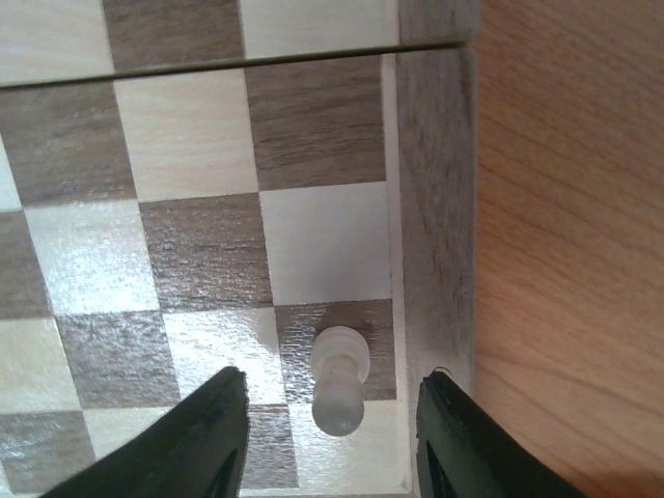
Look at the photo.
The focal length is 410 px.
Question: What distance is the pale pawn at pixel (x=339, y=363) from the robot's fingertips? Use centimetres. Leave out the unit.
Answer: 0.7

